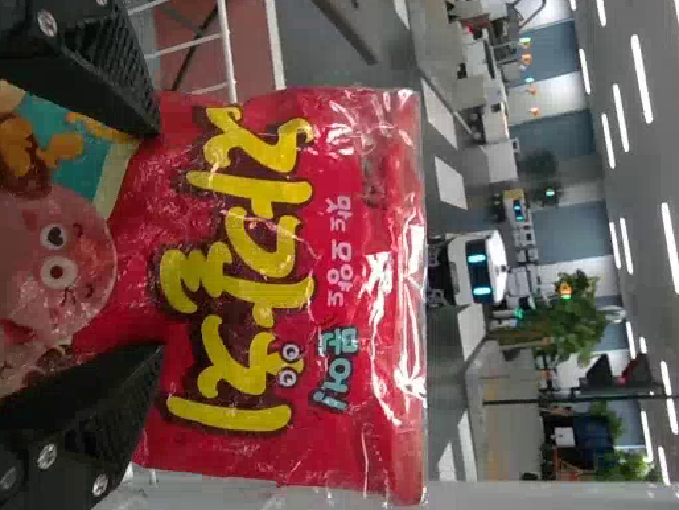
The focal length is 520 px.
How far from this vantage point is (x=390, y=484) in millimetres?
189

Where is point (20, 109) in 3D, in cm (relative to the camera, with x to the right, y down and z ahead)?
(-10.7, -4.9, 17.6)

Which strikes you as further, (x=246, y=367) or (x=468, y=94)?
(x=468, y=94)

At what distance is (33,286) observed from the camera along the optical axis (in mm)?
159

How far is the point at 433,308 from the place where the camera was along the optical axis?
15.085 feet

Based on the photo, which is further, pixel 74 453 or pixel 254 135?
pixel 254 135

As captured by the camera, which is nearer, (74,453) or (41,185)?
(74,453)

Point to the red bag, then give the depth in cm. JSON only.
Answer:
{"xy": [258, 280], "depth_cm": 17.4}

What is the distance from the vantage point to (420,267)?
21.0 centimetres

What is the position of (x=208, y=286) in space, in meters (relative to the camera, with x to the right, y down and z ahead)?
(-0.043, 0.010, 0.171)

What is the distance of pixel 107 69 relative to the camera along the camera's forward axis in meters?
0.134

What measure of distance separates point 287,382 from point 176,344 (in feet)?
0.125

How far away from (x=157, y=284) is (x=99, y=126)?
5.7cm

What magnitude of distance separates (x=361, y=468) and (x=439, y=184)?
557.6cm

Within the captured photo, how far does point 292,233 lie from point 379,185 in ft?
0.134

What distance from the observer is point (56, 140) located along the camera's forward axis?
6.77 inches

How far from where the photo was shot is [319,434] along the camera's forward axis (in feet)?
0.585

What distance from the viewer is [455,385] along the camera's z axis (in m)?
5.095
